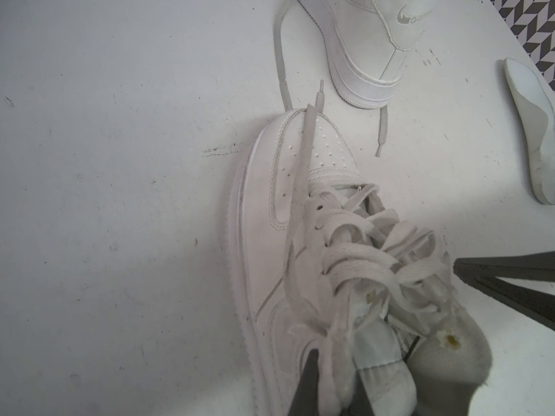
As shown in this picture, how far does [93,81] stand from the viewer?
24.0cm

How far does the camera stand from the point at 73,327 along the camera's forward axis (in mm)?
169

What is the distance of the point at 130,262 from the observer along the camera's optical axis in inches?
7.34

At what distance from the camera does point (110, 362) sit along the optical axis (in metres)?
0.163

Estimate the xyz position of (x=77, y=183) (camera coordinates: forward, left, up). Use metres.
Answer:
(0.204, 0.148, 0.017)

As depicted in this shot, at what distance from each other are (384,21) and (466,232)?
0.222 m

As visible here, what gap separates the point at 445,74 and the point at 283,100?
0.278m

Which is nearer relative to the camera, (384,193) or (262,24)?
(384,193)

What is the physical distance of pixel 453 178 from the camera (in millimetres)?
264

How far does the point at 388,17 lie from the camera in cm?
20.4

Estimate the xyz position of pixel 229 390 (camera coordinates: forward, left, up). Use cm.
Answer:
(16.2, 3.2, -11.8)

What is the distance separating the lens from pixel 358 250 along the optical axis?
8.9 centimetres

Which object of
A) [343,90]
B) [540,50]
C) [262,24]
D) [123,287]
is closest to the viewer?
[123,287]

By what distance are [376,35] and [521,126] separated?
31.7 centimetres

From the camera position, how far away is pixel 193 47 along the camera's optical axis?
10.73 inches

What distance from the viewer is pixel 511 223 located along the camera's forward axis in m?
0.253

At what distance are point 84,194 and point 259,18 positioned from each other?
26.7cm

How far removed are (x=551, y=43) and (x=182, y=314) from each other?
77.9cm

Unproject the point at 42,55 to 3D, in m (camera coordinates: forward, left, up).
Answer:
(0.242, 0.198, 0.122)

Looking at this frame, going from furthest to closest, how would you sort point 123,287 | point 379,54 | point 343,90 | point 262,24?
point 262,24 → point 343,90 → point 379,54 → point 123,287

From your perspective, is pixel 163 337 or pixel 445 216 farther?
pixel 445 216

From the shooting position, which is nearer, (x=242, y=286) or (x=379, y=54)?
(x=242, y=286)

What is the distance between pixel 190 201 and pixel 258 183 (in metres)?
0.071
